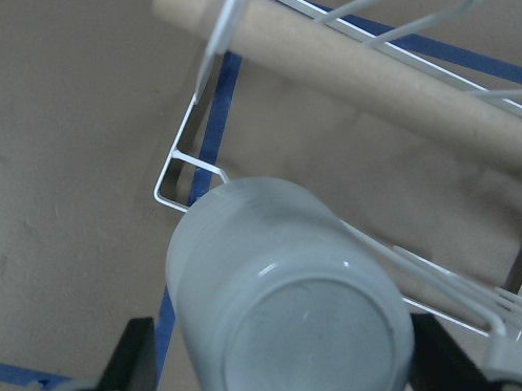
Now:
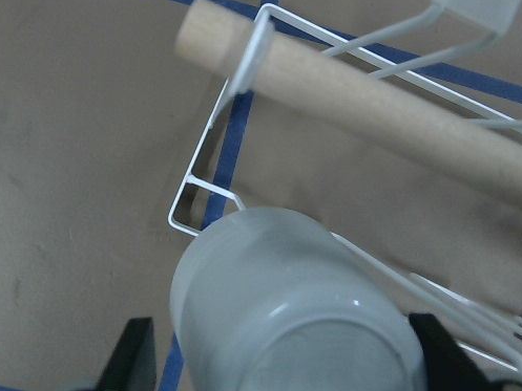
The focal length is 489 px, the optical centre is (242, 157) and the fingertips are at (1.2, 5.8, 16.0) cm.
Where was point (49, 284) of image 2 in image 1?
[36, 260]
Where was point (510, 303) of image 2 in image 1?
[491, 275]
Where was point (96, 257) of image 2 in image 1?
[81, 232]
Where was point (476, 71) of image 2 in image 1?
[460, 47]
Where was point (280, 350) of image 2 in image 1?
[265, 308]
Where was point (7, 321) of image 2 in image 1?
out of view
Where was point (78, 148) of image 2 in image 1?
[62, 123]
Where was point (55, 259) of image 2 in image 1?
[40, 235]
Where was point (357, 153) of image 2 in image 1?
[341, 128]
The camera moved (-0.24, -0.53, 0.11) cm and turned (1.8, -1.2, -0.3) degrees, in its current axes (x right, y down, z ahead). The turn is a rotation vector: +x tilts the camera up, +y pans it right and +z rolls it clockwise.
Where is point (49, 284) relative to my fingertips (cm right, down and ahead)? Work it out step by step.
In image 1: (36, 260)
Lens distortion: small
With the camera's turn undone = (36, 260) rotated by (-1.8, 1.2, 0.3) degrees = (46, 274)
Disparity in y = 274 - 284 = -10 px
Pixels from centre = 274 - 157 = 117 px
Depth = (focal length · move down - pixels from centre · move ahead) / disparity = (489 · (-0.53) - 117 · 0.11) / (-10) = (-259.17 - 12.87) / (-10) = -272.04 / (-10) = 27.2 cm
Right of the camera = (x - centre x) · depth / focal length = (49 - 242) · 27.2 / 489 = -10.7 cm
Down from the camera = (y - centre y) · depth / focal length = (284 - 157) · 27.2 / 489 = 7.1 cm
Offset = (right, down, depth) - fingertips = (-10.7, 7.1, 27.2) - (1.2, 5.8, 16.0) = (-11.9, 1.3, 11.2) cm
Would closing now pinch that exact spot? no
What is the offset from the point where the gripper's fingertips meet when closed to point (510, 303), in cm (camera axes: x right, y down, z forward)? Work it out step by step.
In image 1: (491, 275)
Lens distortion: small
With the camera's turn undone = (491, 275) rotated by (-1.8, 1.2, 0.3) degrees = (505, 294)
Disparity in y = 294 - 303 = -9 px, too small to triangulate
Depth by eye ≈ 28.5 cm
Right of the camera = (x - centre x) · depth / focal length = (510 - 242) · 28.5 / 489 = 15.6 cm
Down from the camera = (y - centre y) · depth / focal length = (303 - 157) · 28.5 / 489 = 8.5 cm
Offset = (right, down, depth) - fingertips = (15.6, 8.5, 28.5) - (1.2, 5.8, 16.0) = (14.4, 2.7, 12.5) cm
Would closing now pinch that exact spot? no
